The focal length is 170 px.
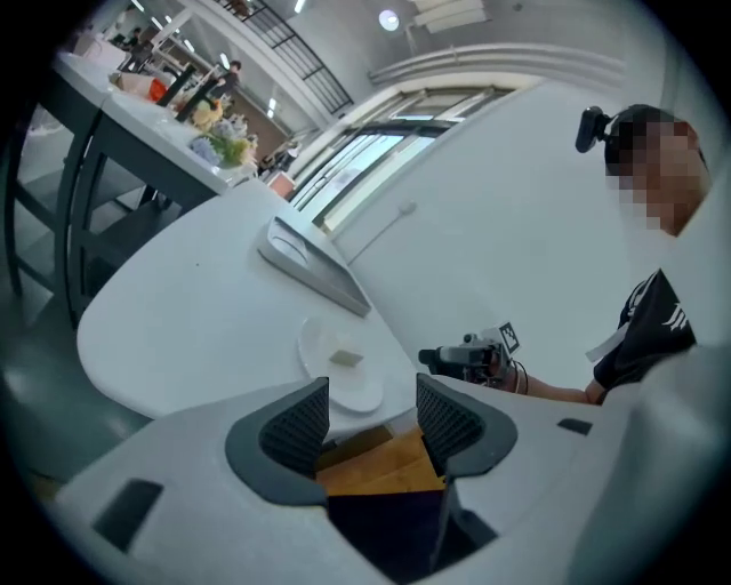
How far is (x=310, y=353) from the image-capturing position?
20.7 centimetres

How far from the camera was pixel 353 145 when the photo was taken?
258.9cm

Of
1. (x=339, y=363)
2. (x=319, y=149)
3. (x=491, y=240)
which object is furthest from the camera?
(x=319, y=149)

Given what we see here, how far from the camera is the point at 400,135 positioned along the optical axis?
203.4cm

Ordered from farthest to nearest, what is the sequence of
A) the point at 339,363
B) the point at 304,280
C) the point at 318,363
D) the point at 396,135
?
the point at 396,135, the point at 304,280, the point at 339,363, the point at 318,363

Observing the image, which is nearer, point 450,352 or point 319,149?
point 450,352

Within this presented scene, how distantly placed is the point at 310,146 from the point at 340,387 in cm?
463.5

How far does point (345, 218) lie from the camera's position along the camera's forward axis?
4.121 feet

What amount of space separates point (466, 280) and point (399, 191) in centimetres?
81.9

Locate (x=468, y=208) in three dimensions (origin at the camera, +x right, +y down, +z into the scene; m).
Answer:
(0.557, -0.468, 0.838)

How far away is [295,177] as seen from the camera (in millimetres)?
3197

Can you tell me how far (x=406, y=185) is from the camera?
112.3 cm

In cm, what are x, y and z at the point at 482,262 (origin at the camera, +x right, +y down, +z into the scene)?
(52.8, -13.8, 71.9)

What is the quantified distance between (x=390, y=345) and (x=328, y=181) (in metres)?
2.83

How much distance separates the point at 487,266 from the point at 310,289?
760mm

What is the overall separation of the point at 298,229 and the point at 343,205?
1545 millimetres

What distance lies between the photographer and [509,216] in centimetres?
70.8

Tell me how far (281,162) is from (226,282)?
4.24m

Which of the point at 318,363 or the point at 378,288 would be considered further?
the point at 378,288

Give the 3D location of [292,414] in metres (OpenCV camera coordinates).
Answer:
(-0.028, 0.045, 0.052)

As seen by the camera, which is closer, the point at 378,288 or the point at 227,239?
the point at 227,239

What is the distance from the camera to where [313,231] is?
0.92 m

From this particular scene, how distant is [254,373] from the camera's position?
0.433 ft
